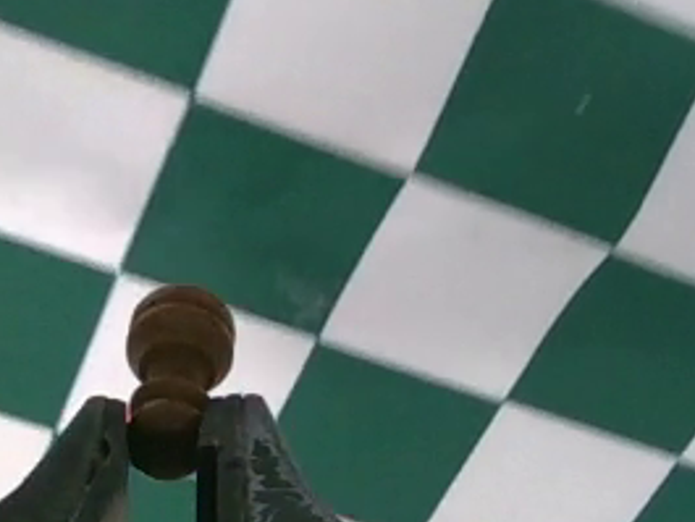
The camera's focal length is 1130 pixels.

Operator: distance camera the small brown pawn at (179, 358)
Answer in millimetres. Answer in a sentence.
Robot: The small brown pawn at (179, 358) sits about 152 mm away.
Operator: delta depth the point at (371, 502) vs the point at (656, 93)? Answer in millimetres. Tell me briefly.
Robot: Estimated 39 mm.
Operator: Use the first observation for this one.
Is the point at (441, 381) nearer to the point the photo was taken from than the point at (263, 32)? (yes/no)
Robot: no
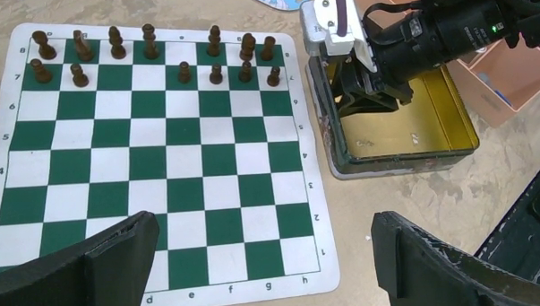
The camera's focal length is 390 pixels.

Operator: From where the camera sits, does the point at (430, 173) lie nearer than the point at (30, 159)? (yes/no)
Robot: no
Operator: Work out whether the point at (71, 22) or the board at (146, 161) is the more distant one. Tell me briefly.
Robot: Probably the point at (71, 22).
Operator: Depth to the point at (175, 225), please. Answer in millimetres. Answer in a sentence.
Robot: I'd say 385 mm.
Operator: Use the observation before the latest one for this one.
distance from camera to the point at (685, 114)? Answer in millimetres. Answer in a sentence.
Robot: It's 183 mm away.
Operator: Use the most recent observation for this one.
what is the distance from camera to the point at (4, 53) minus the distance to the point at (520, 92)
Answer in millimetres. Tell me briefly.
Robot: Estimated -78 mm.
